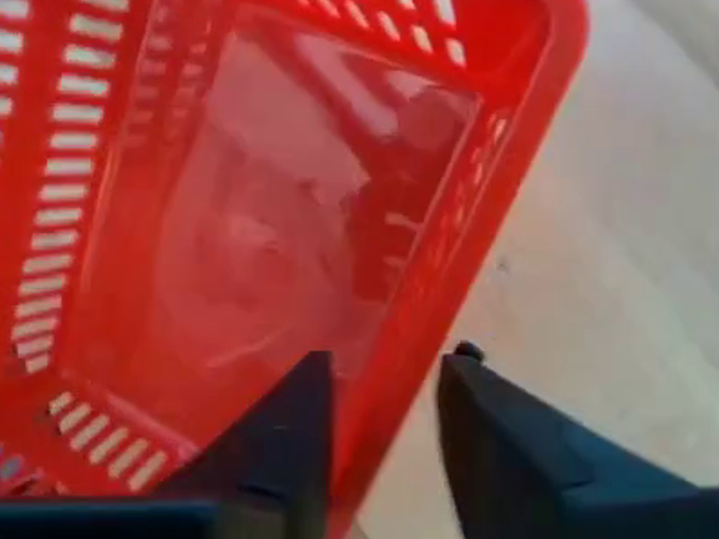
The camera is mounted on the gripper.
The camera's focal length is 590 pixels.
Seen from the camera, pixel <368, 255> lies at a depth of 5.3 inches.
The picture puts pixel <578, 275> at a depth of 4.8 inches.
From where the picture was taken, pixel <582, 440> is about 2.8 inches away.
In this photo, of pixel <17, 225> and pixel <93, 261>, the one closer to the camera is pixel <17, 225>.
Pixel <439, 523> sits 5.7 inches from the camera.
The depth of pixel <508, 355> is 5.2 inches.
